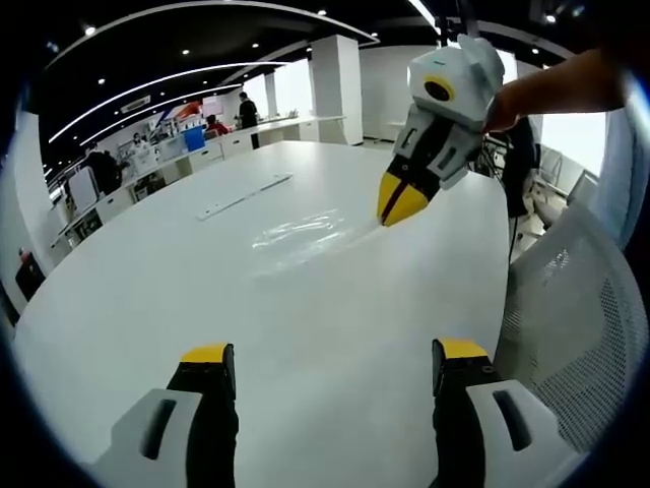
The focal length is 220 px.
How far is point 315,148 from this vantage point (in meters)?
0.916

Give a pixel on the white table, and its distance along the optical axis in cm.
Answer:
(305,325), 22.0 cm

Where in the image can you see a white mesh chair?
[579, 305]

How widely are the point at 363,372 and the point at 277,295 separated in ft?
0.455

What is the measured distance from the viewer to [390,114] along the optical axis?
3.872 m

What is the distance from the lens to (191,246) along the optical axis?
1.165 feet

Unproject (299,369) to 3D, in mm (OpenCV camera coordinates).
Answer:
(-30, 119, 179)

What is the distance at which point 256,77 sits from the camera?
4.833m

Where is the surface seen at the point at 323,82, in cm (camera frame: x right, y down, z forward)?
(-14.8, -345.0, 365.7)

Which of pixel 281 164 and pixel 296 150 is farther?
pixel 296 150

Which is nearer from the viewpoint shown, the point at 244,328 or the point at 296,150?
the point at 244,328

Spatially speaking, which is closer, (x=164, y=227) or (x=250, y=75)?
(x=164, y=227)

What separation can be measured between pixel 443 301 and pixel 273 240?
27.3cm

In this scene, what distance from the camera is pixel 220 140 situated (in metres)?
2.069

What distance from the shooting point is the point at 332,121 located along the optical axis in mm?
3652

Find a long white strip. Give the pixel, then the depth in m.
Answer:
(247, 197), 0.513 m

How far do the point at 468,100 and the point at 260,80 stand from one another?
706.6cm

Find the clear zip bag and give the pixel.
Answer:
(305,230)

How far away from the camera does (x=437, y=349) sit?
0.092 metres

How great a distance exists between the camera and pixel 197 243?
1.188 ft

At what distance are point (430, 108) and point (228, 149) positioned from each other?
99.14 inches
